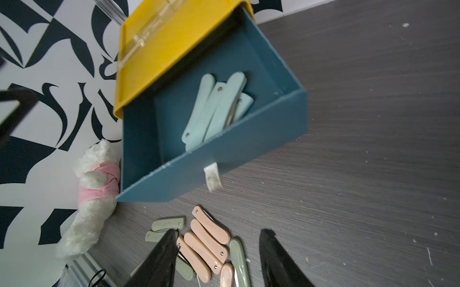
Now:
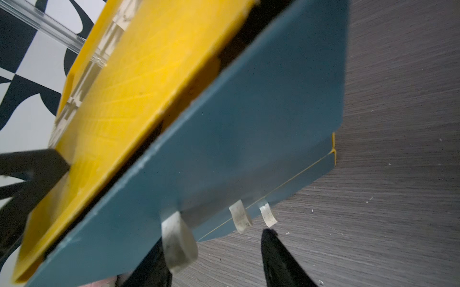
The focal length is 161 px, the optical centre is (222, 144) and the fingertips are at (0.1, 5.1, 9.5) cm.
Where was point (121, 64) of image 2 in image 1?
[177, 21]
